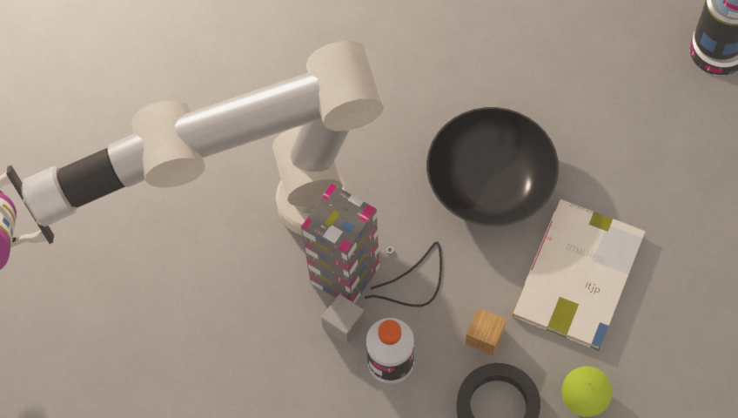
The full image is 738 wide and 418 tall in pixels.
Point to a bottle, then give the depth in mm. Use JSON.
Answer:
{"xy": [390, 350], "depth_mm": 1947}

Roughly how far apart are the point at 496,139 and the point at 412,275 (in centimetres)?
23.8

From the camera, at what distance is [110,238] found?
2.135 metres

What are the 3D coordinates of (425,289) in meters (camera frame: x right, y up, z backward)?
(0.078, -0.112, -2.092)

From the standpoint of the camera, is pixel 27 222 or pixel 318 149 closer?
pixel 318 149

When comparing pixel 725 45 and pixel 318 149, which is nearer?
pixel 318 149

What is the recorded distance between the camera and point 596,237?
2101 millimetres

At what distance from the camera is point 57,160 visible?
218.7 cm

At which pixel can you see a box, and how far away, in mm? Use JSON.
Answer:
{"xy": [341, 244], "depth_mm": 1904}

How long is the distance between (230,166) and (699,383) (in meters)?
0.725

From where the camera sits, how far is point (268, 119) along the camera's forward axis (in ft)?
6.076

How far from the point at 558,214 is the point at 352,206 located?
0.346 m

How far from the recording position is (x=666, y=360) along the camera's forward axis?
6.701 ft

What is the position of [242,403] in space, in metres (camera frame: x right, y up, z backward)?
(-0.171, -0.262, -2.033)

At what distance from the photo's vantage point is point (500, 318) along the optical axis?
202.9 cm

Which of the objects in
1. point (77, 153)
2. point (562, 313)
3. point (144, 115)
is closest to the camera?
point (144, 115)

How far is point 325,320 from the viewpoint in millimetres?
2034

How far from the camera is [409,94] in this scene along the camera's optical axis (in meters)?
2.216

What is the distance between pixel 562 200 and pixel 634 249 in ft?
0.397
